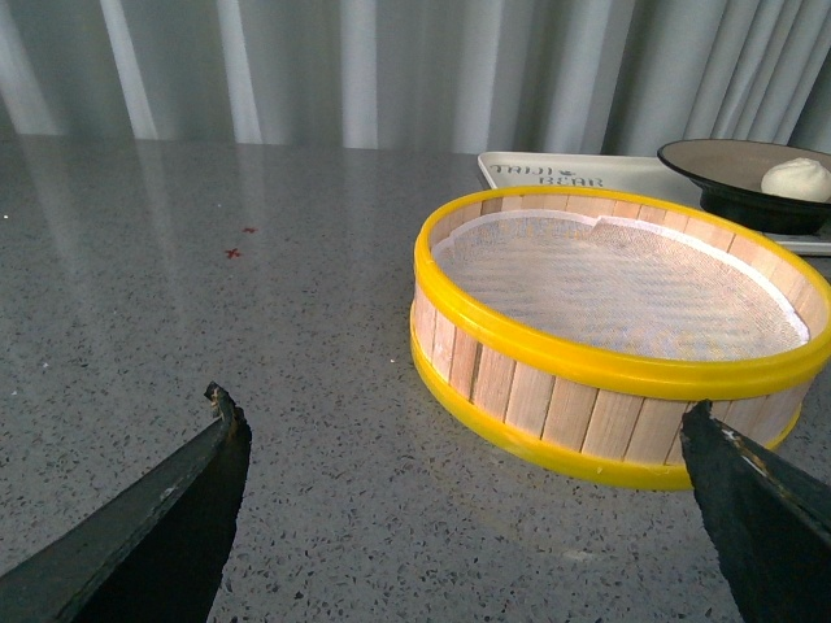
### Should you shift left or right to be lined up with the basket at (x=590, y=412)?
right

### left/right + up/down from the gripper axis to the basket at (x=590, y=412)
right 65 millimeters, down 73 millimeters

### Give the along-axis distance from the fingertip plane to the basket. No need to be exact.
approx. 90 millimeters

